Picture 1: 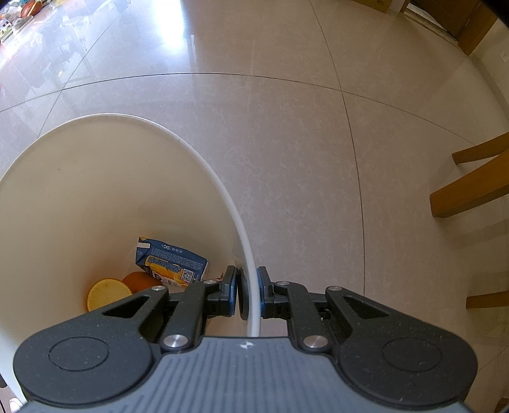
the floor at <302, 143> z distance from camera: 0.42 meters
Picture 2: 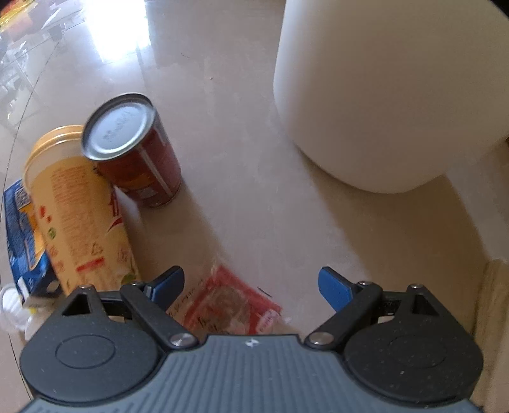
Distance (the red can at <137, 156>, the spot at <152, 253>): 0.09 meters
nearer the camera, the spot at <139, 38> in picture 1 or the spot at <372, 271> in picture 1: the spot at <372, 271> in picture 1
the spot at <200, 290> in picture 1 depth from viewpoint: 0.09 meters
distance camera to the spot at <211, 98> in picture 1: 0.42 meters
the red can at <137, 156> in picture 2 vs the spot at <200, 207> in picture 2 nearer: the red can at <137, 156> in picture 2
